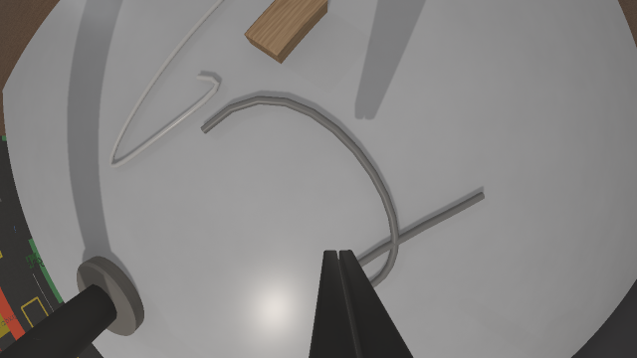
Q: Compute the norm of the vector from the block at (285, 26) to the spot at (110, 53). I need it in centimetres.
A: 17.1 centimetres
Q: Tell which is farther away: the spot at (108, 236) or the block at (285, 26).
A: The spot at (108, 236)
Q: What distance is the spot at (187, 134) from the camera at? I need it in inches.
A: 6.6 inches
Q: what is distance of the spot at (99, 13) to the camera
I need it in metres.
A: 0.150 metres
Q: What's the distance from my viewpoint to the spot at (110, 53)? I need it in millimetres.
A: 157 millimetres
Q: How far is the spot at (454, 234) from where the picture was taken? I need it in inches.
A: 7.0 inches
